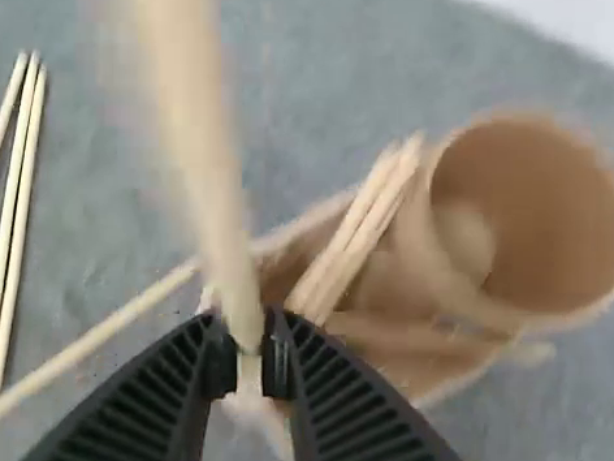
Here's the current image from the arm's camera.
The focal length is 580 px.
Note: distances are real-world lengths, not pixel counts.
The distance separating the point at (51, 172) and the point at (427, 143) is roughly 23.9 cm.
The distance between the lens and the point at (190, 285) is 33.7 cm.
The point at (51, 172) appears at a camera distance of 33.7 cm.
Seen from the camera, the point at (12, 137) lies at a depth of 33.8 cm.
